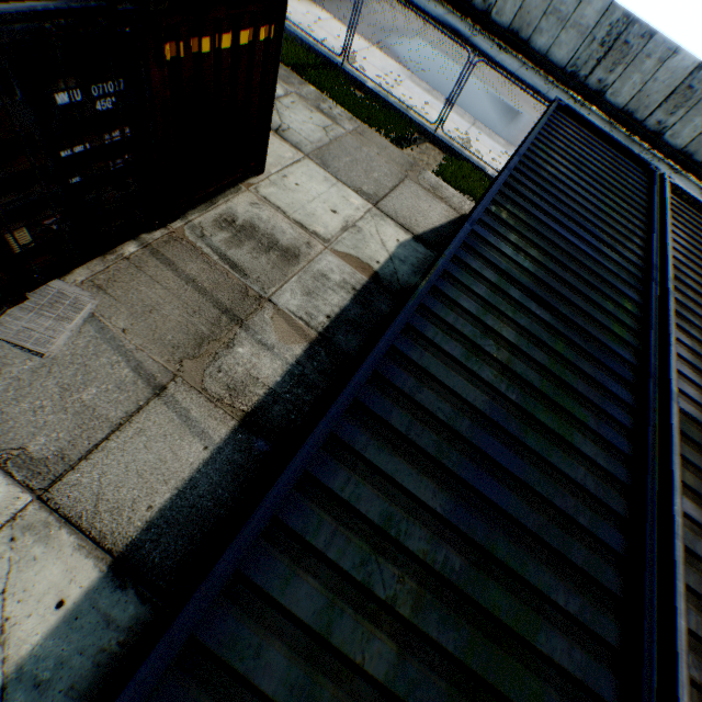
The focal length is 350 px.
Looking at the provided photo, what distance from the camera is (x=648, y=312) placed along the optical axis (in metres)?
4.26

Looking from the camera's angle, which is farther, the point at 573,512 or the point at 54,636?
the point at 54,636

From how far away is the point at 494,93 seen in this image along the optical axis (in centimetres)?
1562

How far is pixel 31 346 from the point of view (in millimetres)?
4578

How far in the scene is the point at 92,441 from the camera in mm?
4297

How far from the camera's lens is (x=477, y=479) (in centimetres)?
247

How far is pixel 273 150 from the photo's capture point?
8.20 meters

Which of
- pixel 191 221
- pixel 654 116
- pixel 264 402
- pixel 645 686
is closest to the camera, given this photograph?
pixel 645 686

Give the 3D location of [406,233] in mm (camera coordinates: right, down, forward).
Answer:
(1317, -2803, 8344)

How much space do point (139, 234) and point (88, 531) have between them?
14.7ft

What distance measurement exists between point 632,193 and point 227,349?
7604mm

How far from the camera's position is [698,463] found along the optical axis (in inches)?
131

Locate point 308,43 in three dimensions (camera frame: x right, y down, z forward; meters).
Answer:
(-1.38, -10.09, 11.51)

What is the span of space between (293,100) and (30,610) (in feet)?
37.0

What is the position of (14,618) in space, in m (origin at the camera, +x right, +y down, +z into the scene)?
(-3.26, 2.59, 3.40)

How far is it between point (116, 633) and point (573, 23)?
27.0 meters

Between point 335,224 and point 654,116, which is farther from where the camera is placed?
point 654,116

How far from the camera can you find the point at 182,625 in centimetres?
153

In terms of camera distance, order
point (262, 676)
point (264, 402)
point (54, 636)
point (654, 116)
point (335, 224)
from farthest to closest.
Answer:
point (654, 116), point (335, 224), point (264, 402), point (54, 636), point (262, 676)

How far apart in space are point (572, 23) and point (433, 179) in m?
16.0

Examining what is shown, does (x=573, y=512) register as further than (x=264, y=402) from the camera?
No

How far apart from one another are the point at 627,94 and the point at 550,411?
77.8ft

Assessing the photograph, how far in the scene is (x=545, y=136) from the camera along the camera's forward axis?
6.23 meters
